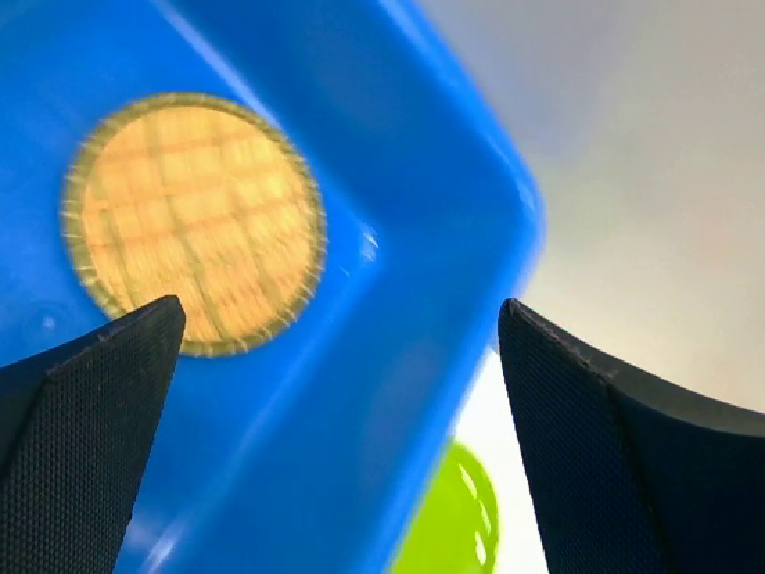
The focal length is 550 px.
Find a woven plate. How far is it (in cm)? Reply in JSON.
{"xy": [194, 203], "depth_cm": 36.6}
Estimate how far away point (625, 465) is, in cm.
7.6
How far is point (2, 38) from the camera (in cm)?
32.5
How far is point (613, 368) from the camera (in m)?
0.096
